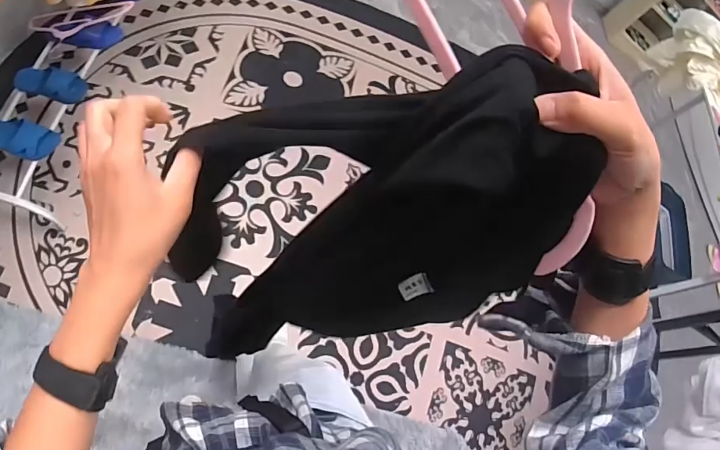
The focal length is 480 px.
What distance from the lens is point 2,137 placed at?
1041mm

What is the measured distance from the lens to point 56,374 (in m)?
0.25

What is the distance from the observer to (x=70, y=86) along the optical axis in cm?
113.2

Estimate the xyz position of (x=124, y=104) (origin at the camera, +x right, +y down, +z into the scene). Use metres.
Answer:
(-0.138, -0.080, 0.267)

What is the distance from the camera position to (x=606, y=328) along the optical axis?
0.970ft

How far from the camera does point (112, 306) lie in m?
0.26

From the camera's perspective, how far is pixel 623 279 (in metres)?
0.27

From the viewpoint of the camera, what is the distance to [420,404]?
1355mm

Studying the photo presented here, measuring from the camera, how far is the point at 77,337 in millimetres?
254

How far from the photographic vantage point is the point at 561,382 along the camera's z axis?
324 millimetres
